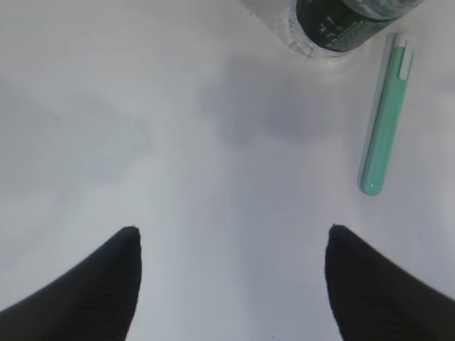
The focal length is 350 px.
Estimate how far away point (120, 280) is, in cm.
9.9
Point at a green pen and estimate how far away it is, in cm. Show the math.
Position in the image: (387, 122)
Endpoints: (369, 195), (407, 35)
Size in the image = √((407 − 369)² + (195 − 35)²) = 164 px
Real size ≈ 12.6 cm
Distance from the camera = focal length × real size / size in the image = 350 × 12.6 / 164 = 26.9 cm
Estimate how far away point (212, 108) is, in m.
0.264
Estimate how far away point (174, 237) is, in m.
0.261
